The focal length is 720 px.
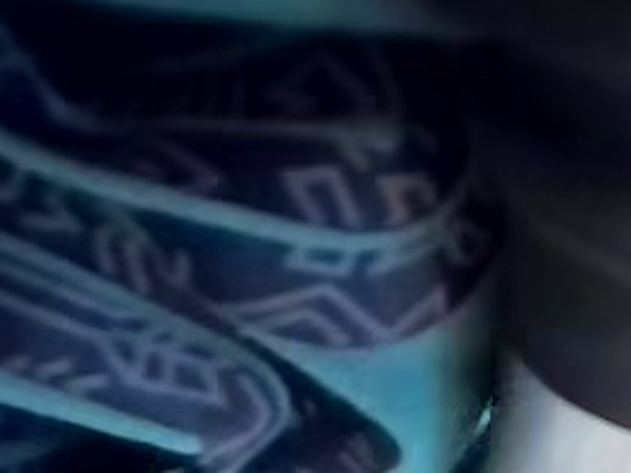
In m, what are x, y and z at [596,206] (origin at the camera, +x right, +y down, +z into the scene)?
(0.025, -0.003, 0.062)

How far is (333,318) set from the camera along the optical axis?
7.2 cm

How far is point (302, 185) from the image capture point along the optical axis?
69 millimetres

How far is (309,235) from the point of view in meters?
0.069

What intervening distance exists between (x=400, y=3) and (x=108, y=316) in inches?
1.60

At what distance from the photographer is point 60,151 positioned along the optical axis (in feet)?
0.233

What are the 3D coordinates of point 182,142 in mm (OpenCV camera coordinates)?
(-12, -9, 71)

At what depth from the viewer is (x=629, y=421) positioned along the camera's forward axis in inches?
2.84

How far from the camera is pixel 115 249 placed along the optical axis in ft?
0.239

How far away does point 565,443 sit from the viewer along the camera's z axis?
0.248ft

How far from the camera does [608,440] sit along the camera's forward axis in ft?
0.242

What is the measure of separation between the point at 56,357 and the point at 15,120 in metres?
0.023

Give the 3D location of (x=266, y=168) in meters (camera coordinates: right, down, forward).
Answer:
(-0.005, -0.006, 0.069)

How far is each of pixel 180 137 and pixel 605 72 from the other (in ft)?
0.125

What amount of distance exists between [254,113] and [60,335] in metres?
0.029

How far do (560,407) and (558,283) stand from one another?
0.60 inches

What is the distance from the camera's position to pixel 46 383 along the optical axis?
7.4 centimetres

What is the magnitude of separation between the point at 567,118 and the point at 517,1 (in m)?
0.010
